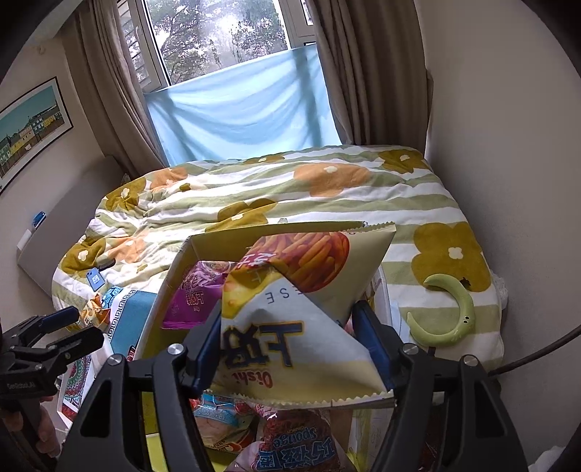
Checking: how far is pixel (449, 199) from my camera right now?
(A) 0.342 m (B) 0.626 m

B

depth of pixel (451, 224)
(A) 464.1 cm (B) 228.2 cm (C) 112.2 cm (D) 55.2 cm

D

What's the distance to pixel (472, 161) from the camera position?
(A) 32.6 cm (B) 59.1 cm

B

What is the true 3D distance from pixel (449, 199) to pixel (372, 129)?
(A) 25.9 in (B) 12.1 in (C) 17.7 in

A

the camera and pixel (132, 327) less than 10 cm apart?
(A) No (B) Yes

A

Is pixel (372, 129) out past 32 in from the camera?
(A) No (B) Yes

B

